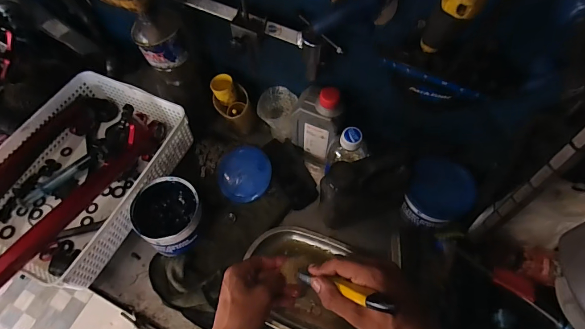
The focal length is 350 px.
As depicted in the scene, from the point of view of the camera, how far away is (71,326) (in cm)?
134.5

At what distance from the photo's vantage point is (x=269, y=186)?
625 mm

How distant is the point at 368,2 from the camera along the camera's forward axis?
0.357 m

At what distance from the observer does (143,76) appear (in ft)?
2.471

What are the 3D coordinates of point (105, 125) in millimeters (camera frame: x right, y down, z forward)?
(-371, -78, 695)

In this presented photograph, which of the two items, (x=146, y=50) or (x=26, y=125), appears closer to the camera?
(x=146, y=50)

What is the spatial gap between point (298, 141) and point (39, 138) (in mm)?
443

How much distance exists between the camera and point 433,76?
382 mm

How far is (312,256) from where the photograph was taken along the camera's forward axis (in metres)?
0.486

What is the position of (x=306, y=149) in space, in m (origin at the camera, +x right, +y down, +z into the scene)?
(0.027, -0.027, 0.646)

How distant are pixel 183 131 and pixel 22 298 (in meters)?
1.316

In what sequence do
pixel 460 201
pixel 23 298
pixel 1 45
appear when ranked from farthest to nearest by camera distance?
pixel 23 298, pixel 1 45, pixel 460 201

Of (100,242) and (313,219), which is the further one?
(313,219)

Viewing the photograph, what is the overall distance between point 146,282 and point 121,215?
0.123 meters

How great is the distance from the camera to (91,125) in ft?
2.232

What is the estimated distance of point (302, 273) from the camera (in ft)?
1.461

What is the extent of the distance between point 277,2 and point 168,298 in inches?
18.02

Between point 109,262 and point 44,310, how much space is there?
1.122 metres

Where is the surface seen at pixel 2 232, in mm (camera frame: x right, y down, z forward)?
(-481, 113, 582)

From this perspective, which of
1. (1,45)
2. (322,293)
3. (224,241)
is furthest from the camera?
(1,45)

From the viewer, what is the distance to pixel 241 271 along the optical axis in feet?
1.448

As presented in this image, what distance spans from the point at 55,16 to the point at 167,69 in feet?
1.224

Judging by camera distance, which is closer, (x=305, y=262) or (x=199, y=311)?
(x=305, y=262)
